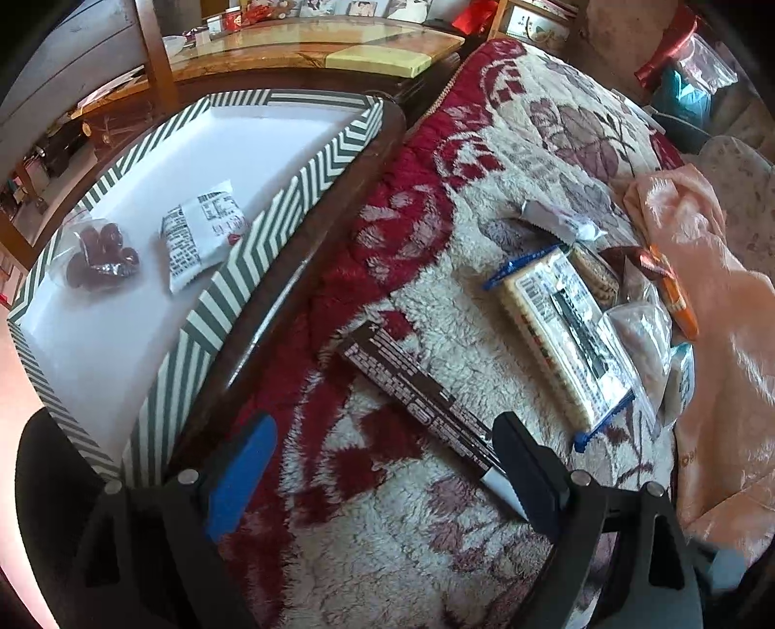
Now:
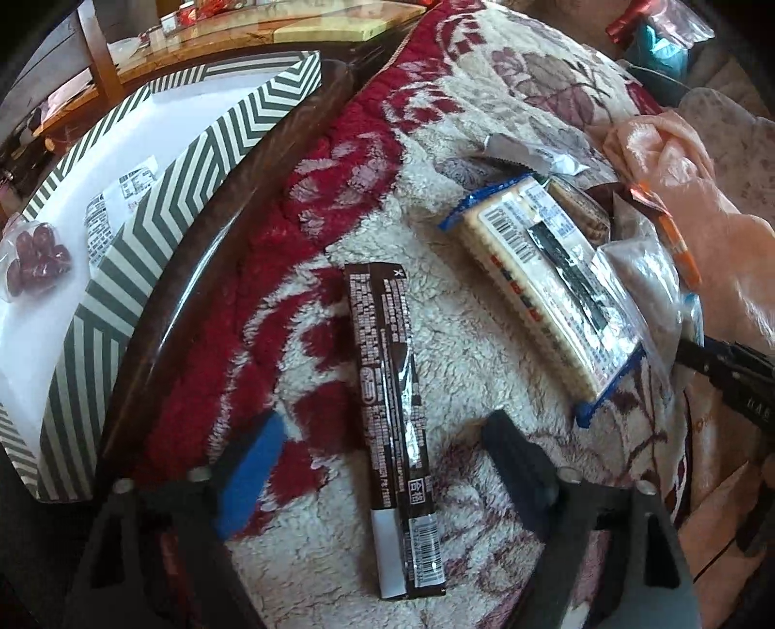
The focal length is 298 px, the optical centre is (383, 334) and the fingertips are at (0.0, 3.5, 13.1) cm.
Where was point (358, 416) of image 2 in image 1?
[413, 431]
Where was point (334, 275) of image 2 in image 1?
[398, 318]
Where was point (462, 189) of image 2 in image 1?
[501, 252]
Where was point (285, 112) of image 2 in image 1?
[352, 158]
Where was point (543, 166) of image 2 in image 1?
[569, 237]
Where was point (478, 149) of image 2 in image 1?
[515, 211]
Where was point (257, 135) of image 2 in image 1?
[331, 179]
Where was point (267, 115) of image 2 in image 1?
[339, 161]
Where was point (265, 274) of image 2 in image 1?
[336, 308]
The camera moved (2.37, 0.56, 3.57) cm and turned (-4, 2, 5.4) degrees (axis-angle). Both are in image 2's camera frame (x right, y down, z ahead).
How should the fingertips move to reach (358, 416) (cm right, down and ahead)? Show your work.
In image 1: (413, 431)
Lens distortion: small
Without the rotation = (413, 431) rotated by (4, -2, -5.4) degrees = (410, 406)
Disparity in x = 410 - 358 = 52 px
Pixels from centre = 410 - 383 = 27 px
Depth = (focal length * move right - pixels from centre * move ahead) / disparity = (298 * 2.37 - 27 * 3.57) / 52 = (706.26 - 96.39) / 52 = 609.87 / 52 = 11.7 cm
Right of the camera = (x - centre x) * depth / focal length = (358 - 383) * 11.7 / 298 = -1.0 cm
Down from the camera = (y - centre y) * depth / focal length = (416 - 334) * 11.7 / 298 = 3.2 cm
Offset = (right, down, depth) - fingertips = (-1.0, 3.2, 11.7) - (0.0, 3.5, 13.1) = (-1.0, -0.3, -1.4) cm
Between the fingers? yes
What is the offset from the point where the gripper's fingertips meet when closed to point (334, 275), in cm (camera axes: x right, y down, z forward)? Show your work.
In image 1: (398, 318)
Lens distortion: small
Without the rotation = (398, 318) rotated by (4, -2, -5.4) degrees = (385, 296)
Disparity in x = 385 - 334 = 51 px
Pixels from centre = 385 - 383 = 2 px
Depth = (focal length * move right - pixels from centre * move ahead) / disparity = (298 * 2.37 - 2 * 3.57) / 51 = (706.26 - 7.14) / 51 = 699.12 / 51 = 13.7 cm
Right of the camera = (x - centre x) * depth / focal length = (334 - 383) * 13.7 / 298 = -2.3 cm
Down from the camera = (y - centre y) * depth / focal length = (275 - 334) * 13.7 / 298 = -2.7 cm
Offset = (right, down, depth) - fingertips = (-2.3, -2.7, 13.7) - (0.0, 3.5, 13.1) = (-2.3, -6.2, 0.6) cm
Between the fingers? no
